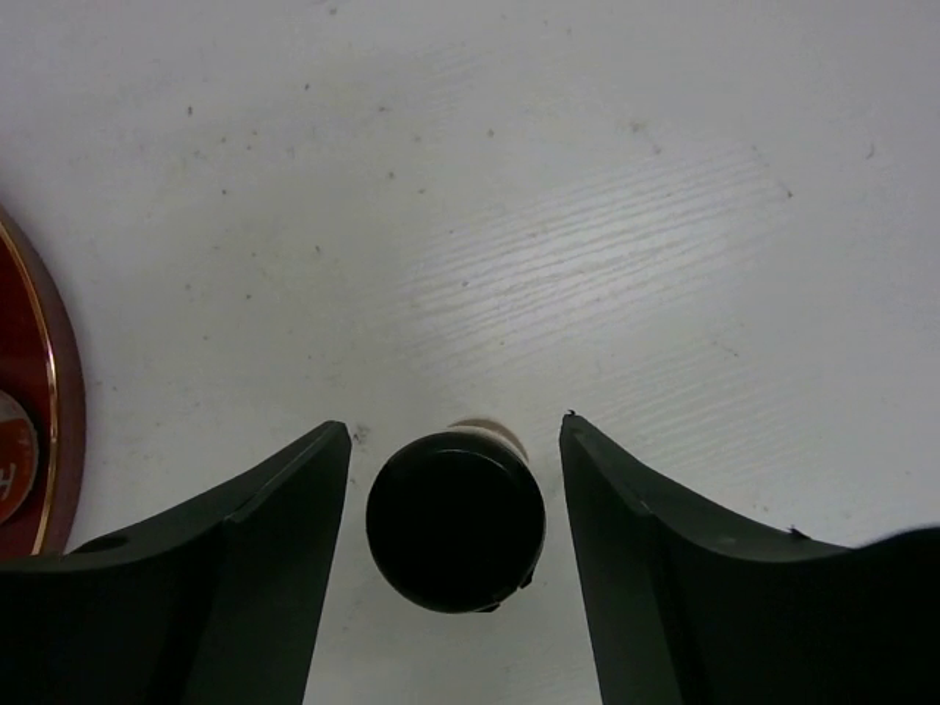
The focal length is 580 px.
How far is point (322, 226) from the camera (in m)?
0.243
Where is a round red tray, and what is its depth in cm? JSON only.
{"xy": [40, 367], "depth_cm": 24.1}
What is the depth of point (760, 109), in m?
0.236
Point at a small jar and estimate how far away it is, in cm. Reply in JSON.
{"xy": [456, 513], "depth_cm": 13.0}
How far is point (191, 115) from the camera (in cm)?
25.0
